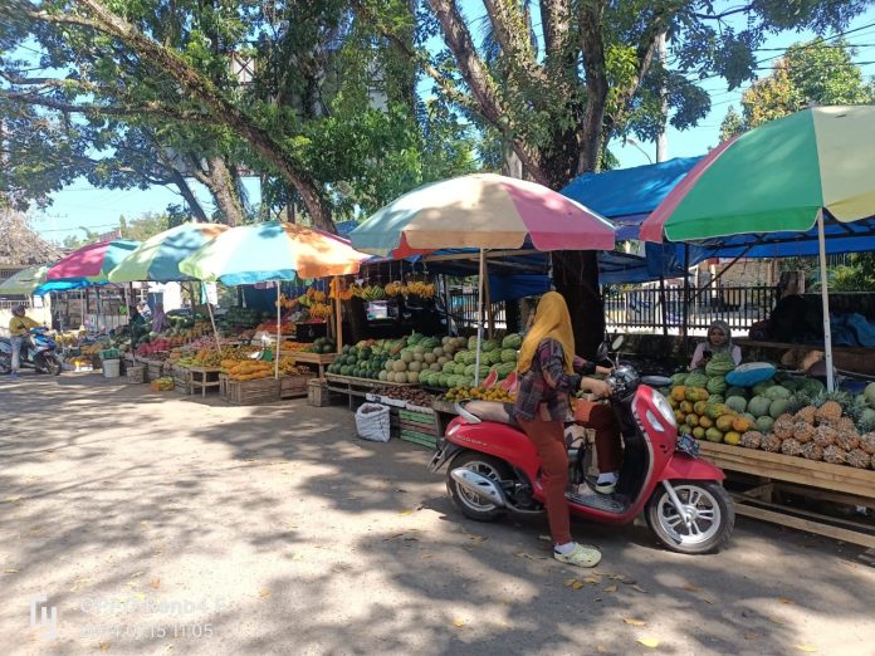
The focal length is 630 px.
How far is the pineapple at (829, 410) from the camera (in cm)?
438.3
